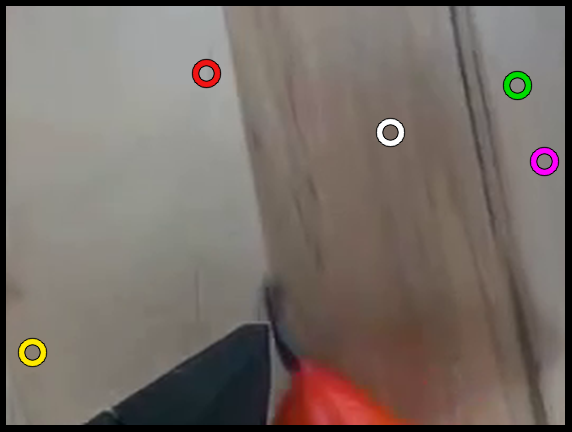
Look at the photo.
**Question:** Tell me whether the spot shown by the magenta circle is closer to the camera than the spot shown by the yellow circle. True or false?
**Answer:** True

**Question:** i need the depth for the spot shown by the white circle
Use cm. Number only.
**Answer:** 10.8

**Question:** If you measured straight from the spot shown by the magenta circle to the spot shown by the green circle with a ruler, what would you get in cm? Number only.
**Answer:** 1.3

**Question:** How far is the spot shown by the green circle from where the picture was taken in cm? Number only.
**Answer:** 10.3

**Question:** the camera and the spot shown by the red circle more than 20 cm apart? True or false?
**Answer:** False

